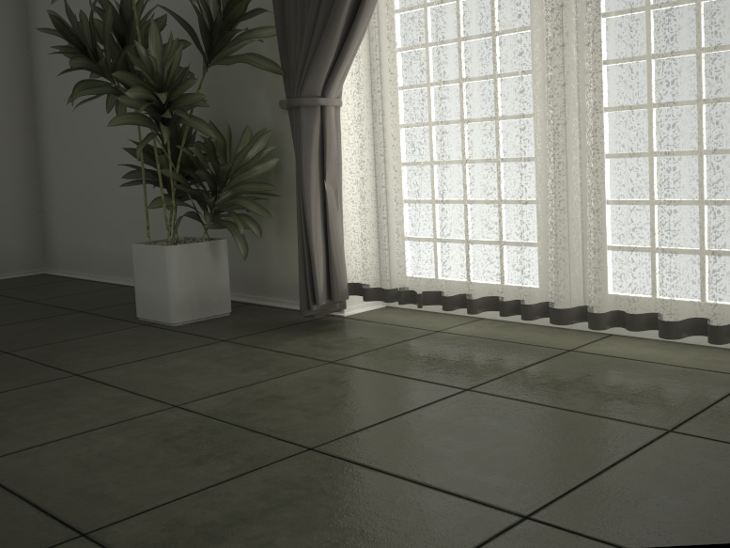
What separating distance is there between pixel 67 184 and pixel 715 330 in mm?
4304

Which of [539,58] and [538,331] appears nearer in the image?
[539,58]

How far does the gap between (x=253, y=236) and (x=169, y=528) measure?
8.48ft

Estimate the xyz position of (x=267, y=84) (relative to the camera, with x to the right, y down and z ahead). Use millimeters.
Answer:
(-464, -901, 3893)

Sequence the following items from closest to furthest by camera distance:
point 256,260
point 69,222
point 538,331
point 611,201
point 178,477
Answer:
point 178,477
point 611,201
point 538,331
point 256,260
point 69,222

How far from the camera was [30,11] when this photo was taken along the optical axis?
218 inches

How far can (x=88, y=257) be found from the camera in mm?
5358

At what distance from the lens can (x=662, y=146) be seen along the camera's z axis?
248cm

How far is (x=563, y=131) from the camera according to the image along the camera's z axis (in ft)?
8.94

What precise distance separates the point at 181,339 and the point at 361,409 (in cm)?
127

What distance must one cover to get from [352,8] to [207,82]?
1364 millimetres

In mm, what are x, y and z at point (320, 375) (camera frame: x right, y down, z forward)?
(-143, 327, 2707)

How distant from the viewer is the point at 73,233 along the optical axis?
5.47 meters

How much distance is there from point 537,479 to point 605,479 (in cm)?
14

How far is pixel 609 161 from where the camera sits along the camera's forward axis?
8.68ft

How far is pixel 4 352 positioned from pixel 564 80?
2359mm

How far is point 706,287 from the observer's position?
255cm

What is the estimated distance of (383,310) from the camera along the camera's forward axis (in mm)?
3780

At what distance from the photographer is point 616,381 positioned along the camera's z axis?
248 cm

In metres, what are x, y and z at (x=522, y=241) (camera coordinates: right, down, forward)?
(0.55, -0.12, 2.89)

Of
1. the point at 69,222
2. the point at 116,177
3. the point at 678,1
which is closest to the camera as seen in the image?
the point at 678,1

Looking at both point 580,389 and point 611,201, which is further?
point 611,201

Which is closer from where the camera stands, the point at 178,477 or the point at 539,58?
the point at 178,477
